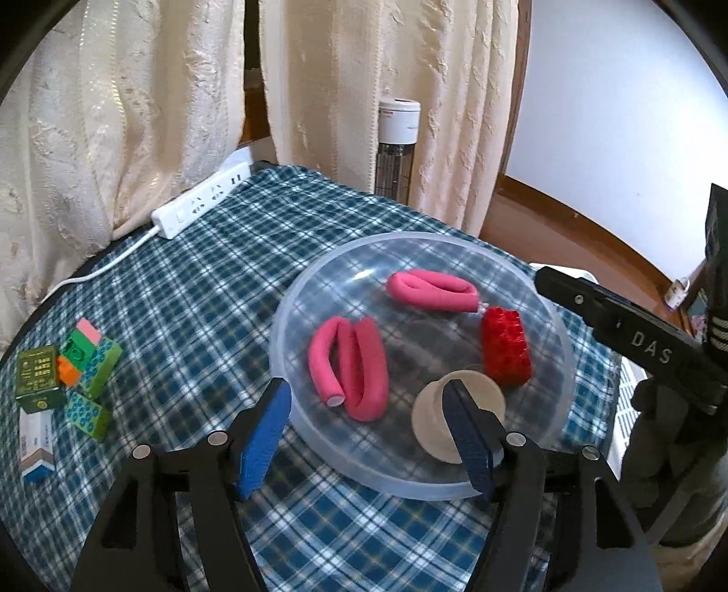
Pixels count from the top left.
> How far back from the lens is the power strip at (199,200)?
About 34 cm.
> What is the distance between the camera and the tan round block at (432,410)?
About 16 cm.
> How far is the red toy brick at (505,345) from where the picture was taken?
About 19 cm.
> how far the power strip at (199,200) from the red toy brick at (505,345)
About 43 cm.
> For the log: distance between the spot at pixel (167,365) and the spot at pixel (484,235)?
About 177 cm.
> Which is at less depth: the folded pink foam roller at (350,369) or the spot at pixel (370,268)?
The folded pink foam roller at (350,369).
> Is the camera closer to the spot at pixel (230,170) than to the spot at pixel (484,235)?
Yes.
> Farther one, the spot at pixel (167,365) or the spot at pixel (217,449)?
The spot at pixel (167,365).
